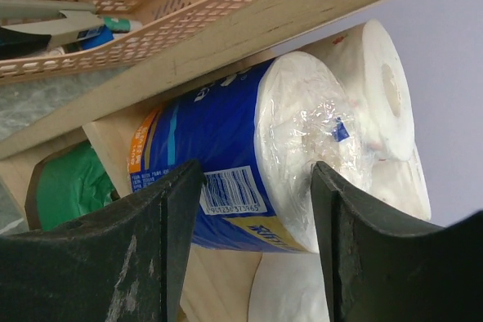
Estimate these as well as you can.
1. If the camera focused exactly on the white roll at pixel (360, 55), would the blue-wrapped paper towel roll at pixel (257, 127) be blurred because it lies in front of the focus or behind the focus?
in front of the focus
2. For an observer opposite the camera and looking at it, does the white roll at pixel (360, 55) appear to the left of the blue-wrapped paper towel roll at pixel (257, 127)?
yes
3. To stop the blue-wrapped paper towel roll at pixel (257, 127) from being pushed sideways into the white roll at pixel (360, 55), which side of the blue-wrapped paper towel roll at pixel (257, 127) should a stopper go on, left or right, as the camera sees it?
right
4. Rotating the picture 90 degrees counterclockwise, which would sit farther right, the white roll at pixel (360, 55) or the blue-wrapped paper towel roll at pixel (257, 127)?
the blue-wrapped paper towel roll
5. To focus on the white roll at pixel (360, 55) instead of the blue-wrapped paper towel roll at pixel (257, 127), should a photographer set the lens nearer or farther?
farther
